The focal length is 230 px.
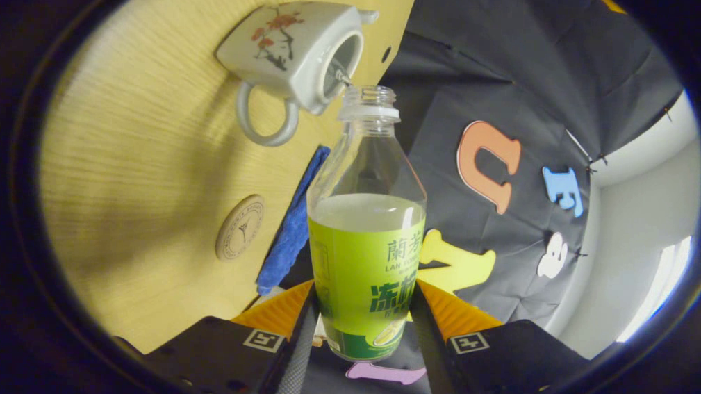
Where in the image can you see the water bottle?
(367,234)

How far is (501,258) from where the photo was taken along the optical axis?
2.194 ft

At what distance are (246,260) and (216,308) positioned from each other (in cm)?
11.2

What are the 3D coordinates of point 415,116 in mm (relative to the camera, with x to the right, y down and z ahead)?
(206, -295, 656)

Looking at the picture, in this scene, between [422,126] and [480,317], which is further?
[422,126]

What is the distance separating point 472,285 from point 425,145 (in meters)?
0.573

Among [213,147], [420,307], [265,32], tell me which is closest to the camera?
[265,32]

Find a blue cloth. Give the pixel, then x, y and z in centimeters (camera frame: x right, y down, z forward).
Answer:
(290, 224), at (-11.1, 5.8, 40.3)

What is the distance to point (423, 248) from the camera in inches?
24.80

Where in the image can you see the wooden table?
[145, 172]

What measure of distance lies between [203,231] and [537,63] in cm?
104.8

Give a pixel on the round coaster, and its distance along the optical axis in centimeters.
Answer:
(240,228), 24.1 centimeters

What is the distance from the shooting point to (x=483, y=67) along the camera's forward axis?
0.624 metres

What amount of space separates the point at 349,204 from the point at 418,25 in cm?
87.6

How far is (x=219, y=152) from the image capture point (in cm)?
15.8

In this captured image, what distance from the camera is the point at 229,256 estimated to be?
0.240 meters

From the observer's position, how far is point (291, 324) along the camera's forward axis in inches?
3.44

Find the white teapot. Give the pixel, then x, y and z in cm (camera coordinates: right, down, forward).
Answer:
[294,58], at (-2.5, -6.4, 7.4)

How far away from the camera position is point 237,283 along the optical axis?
32.0cm

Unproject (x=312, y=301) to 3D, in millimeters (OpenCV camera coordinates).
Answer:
(-23, 70, 117)

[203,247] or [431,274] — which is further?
[431,274]

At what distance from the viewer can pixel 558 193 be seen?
639mm
